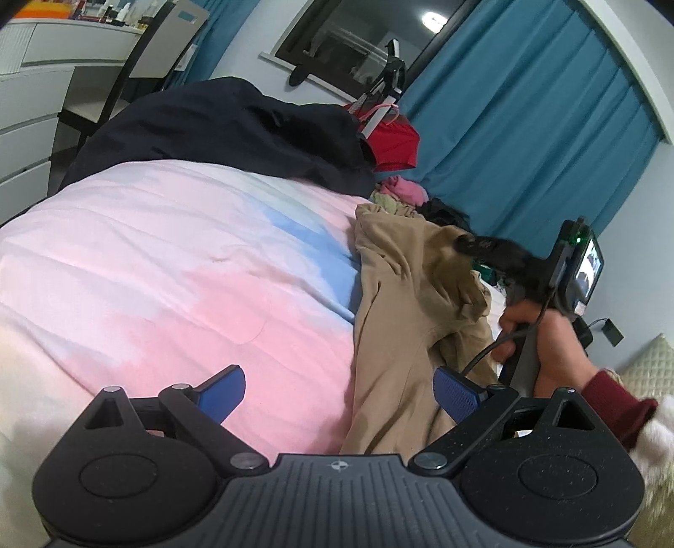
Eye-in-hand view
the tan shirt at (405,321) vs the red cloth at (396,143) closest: the tan shirt
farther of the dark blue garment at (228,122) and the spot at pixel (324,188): the spot at pixel (324,188)
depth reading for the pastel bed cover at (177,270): 8.6 in
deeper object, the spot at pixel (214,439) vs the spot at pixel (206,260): the spot at pixel (206,260)
